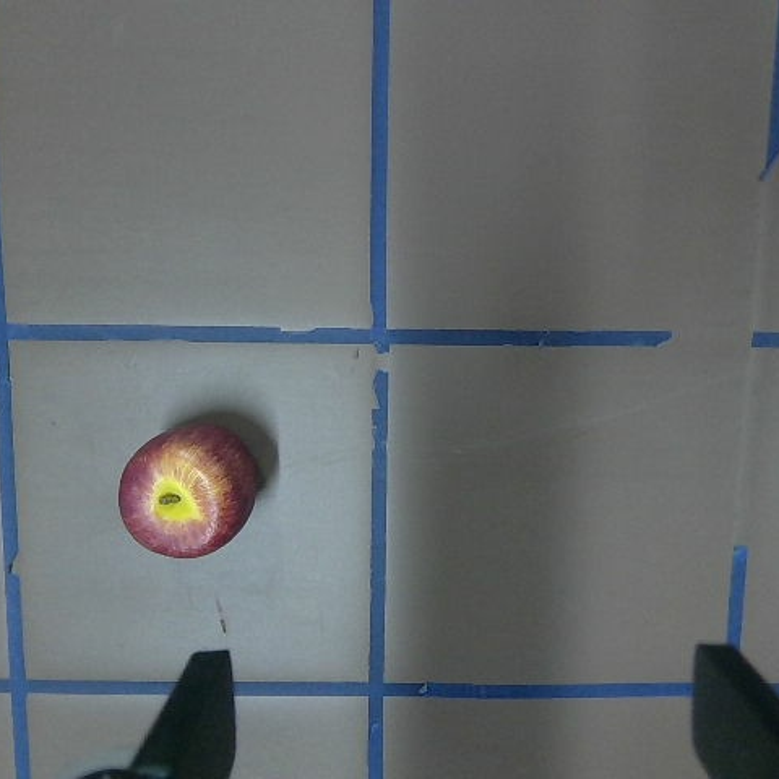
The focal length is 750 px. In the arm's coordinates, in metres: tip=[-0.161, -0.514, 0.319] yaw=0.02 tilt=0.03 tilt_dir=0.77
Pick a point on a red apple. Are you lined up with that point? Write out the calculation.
Red apple: at (189, 486)
Where the gripper would land: (413, 434)
Error right in the picture ≈ -0.129 m
Error up in the picture ≈ -0.017 m
Picture right, in the arm's axes = (cos(yaw), sin(yaw)) = (cos(0.02), sin(0.02)) = (1.000, 0.020)
Picture up, in the arm's axes = (-sin(yaw), cos(yaw)) = (-0.020, 1.000)
Move = error right * picture right + error up * picture up = -0.129 * (1.000, 0.020) + (-0.017) * (-0.020, 1.000) = (-0.129, -0.020) m
Target = tip + move = (-0.161, -0.514) + (-0.129, -0.020) = (-0.290, -0.534) m
Distance to move = sqrt((-0.129)^2 + (-0.020)^2) = 0.131 m
Lined up (within 0.02 m)? 0.131 >= 0.02, so no
